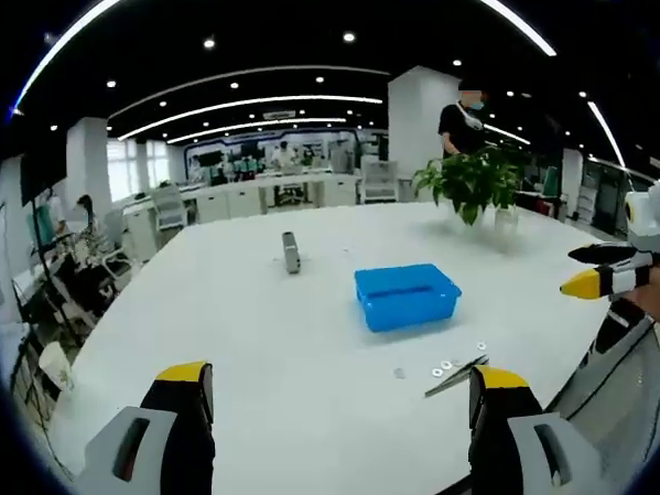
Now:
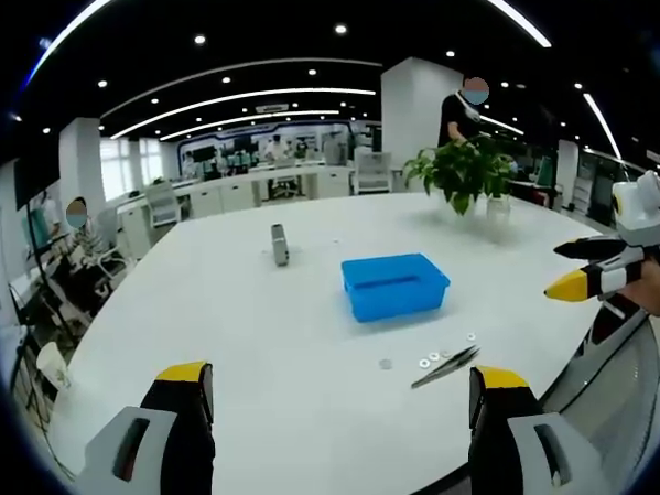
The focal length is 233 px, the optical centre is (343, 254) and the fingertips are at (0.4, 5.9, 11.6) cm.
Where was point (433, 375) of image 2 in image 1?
[446, 384]
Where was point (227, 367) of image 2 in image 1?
[234, 372]
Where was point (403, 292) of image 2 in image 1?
[416, 302]
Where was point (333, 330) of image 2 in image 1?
[344, 339]
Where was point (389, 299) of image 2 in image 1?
[402, 309]
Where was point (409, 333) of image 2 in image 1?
[422, 343]
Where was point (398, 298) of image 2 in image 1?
[411, 308]
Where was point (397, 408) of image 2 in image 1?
[407, 417]
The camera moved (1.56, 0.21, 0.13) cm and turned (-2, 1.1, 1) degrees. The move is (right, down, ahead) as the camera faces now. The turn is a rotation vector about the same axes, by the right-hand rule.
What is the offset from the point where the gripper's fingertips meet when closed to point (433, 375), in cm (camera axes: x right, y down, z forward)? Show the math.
Same point in image 1: (446, 384)
Lens distortion: too large to triangulate
Estimated depth ≈ 25.5 cm
Right of the camera ≈ 11.6 cm
Down from the camera ≈ 15.6 cm
From the fingertips = (right, down, depth) - fingertips = (11.6, 15.6, 25.5) - (0.4, 5.9, 11.6) = (11.2, 9.7, 13.9) cm
Would the fingertips close on that exact spot? no
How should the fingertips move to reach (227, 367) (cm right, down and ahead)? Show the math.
Same point in image 1: (234, 372)
Lens distortion: too large to triangulate
Estimated depth ≈ 26.9 cm
Right of the camera ≈ -16.2 cm
Down from the camera ≈ 15.7 cm
From the fingertips = (right, down, depth) - fingertips = (-16.2, 15.7, 26.9) - (0.4, 5.9, 11.6) = (-16.6, 9.8, 15.3) cm
Would the fingertips close on that exact spot? no
